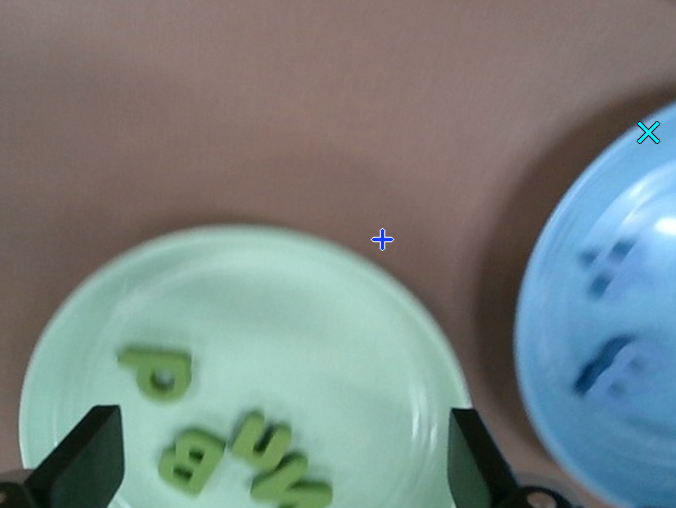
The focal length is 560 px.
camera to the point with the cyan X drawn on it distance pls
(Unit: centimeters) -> About 21.8 cm
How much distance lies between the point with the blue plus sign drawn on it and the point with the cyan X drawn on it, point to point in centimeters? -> About 11.5 cm
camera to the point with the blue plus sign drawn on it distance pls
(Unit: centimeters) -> About 25.1 cm
